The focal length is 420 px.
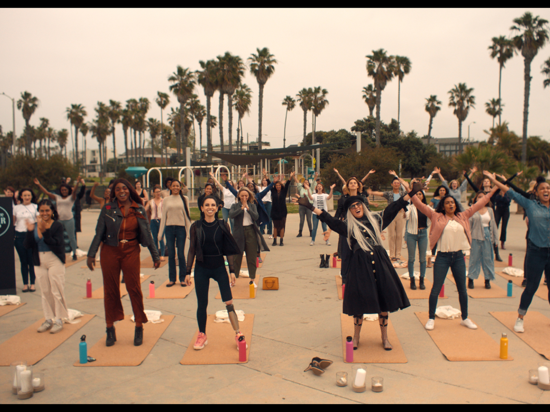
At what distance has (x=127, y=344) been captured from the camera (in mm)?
5400

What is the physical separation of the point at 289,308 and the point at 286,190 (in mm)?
5266

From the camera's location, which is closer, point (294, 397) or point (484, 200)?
point (294, 397)

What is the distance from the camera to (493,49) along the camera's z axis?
4003 cm

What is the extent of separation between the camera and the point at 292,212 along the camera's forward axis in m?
23.5

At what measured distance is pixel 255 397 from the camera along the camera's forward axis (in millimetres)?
3866

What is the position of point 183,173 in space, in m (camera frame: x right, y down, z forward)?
(-8.32, -3.02, 38.75)

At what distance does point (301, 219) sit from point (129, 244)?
9.01 metres

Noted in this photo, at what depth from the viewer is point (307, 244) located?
42.5 feet

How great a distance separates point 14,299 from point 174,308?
2776mm

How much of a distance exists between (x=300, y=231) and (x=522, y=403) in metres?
10.8

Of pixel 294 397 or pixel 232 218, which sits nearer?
pixel 294 397

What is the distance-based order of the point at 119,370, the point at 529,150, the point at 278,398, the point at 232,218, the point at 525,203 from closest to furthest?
the point at 278,398 → the point at 119,370 → the point at 525,203 → the point at 232,218 → the point at 529,150

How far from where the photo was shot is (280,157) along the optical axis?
1303 inches

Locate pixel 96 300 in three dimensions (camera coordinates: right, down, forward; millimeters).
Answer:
(-3092, 1641, 7458)

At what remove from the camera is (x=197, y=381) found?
14.0 ft

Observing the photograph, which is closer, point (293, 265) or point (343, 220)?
point (343, 220)

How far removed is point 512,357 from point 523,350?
1.07 feet

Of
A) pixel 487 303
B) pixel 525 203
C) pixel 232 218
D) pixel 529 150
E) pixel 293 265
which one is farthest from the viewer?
pixel 529 150

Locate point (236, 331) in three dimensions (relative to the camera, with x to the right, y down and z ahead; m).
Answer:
(-0.46, 1.53, 5.07)

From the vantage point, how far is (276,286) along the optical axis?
7.94 meters

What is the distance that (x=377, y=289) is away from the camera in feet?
15.6

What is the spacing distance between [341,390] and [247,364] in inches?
46.3
